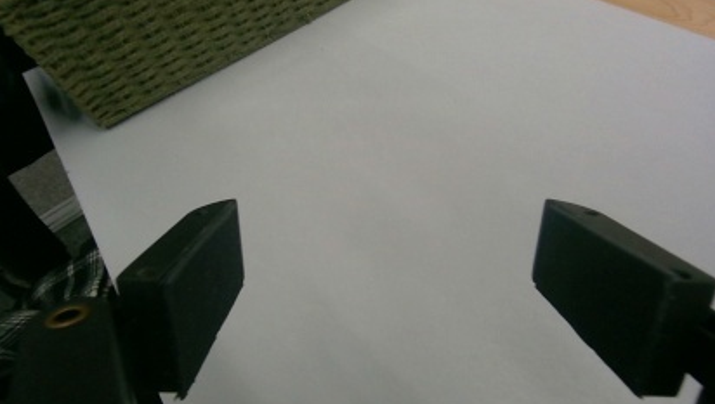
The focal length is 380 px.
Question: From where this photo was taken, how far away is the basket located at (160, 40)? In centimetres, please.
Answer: 33.8

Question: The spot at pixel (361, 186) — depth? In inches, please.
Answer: 11.3

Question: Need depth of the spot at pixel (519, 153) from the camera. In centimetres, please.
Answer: 28.7

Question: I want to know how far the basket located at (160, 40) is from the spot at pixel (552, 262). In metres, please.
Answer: 0.371

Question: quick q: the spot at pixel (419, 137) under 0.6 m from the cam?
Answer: Yes.

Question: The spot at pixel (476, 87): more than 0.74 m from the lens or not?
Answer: No.

